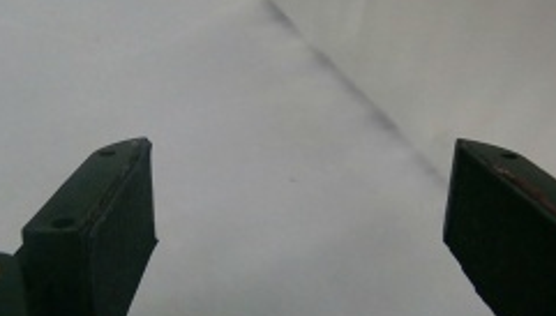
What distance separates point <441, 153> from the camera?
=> around 18.5 cm
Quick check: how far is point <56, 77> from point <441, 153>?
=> around 16.1 cm
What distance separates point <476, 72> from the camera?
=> around 15.3 cm
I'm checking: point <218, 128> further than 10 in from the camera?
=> no
